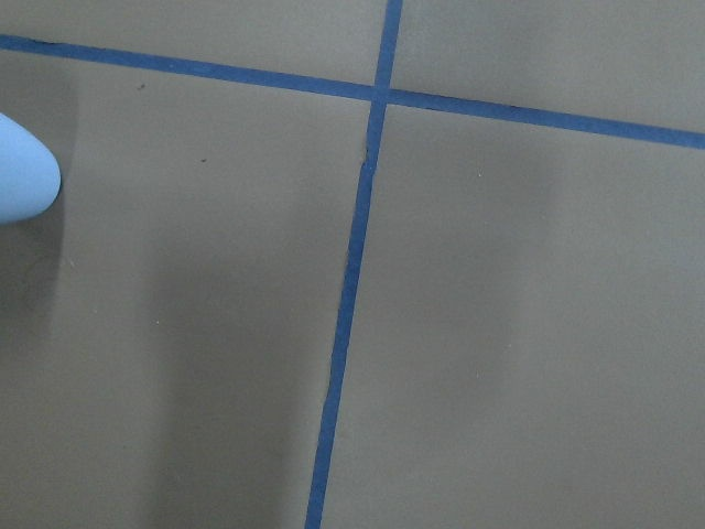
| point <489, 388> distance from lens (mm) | 336 |
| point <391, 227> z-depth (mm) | 339 |
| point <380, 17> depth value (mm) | 339 |
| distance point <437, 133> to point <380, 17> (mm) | 87 |
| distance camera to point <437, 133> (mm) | 338 |
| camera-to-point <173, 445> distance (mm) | 342 |
